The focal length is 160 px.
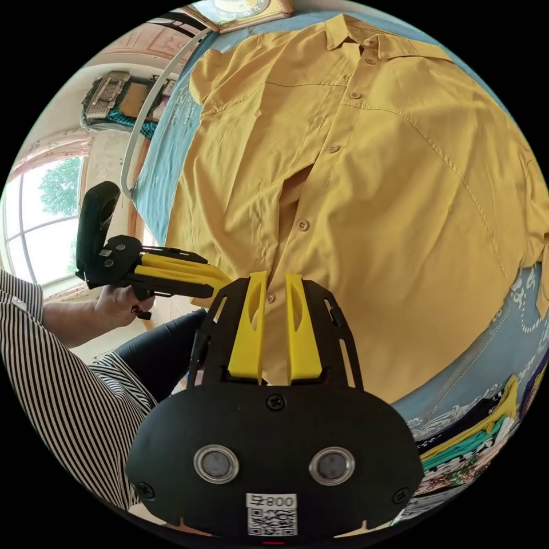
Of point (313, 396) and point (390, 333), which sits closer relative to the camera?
point (313, 396)

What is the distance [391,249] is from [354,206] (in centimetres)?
5.6

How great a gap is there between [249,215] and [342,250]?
12.6 cm

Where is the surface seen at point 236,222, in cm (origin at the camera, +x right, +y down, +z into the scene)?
(-5.5, -8.2, 21.4)

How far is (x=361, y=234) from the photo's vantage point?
0.472ft

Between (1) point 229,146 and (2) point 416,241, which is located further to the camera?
(1) point 229,146

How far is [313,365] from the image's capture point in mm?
62

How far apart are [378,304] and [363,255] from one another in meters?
0.058

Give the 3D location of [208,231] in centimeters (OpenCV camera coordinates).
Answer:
(-11.0, -8.0, 24.3)

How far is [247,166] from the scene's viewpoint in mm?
193

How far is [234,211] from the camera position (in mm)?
217

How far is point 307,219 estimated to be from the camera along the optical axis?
17.1 centimetres

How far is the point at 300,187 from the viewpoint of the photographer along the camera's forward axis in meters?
0.164

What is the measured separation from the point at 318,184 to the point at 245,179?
4.35 inches

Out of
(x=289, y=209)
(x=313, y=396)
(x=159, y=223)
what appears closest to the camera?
(x=313, y=396)

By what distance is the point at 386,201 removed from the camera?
0.398 ft

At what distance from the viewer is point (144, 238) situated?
202.0cm

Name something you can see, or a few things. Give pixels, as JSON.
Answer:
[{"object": "window", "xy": [40, 228]}]
